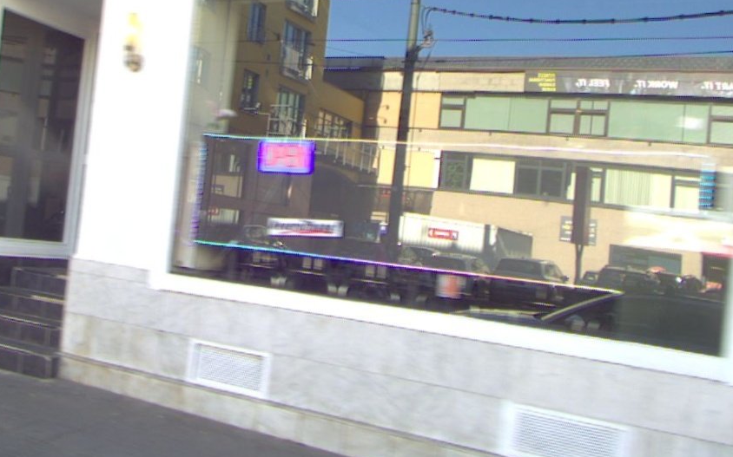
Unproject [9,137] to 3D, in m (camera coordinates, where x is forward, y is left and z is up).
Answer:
(7.35, 3.20, 0.80)

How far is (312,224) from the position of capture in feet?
18.4

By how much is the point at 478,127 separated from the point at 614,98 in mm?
1620

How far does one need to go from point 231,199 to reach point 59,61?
9.91ft

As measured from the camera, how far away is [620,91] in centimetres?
1035

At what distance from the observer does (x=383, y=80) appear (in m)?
10.2

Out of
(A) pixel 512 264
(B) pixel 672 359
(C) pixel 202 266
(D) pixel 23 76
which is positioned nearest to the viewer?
(B) pixel 672 359

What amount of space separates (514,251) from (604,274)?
1.57 feet

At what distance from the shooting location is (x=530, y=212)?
509cm

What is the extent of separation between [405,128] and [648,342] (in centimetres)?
649

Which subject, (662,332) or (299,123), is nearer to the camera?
(662,332)

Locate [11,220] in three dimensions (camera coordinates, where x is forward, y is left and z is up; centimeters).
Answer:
(746, 324, 7)

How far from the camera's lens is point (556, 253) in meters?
5.00

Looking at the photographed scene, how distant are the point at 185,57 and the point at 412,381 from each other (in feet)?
8.94

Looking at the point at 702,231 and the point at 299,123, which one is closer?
the point at 702,231

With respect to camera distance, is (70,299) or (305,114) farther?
(305,114)

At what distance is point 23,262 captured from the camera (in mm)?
7505

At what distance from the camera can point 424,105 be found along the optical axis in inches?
431

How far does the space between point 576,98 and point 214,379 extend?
6467mm

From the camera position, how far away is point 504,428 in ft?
16.4

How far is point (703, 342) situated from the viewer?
472 centimetres

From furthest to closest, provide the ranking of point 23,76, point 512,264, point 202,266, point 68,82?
point 68,82 > point 23,76 > point 202,266 > point 512,264

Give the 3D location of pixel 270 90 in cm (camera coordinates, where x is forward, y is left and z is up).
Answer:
(1227, 139, 190)
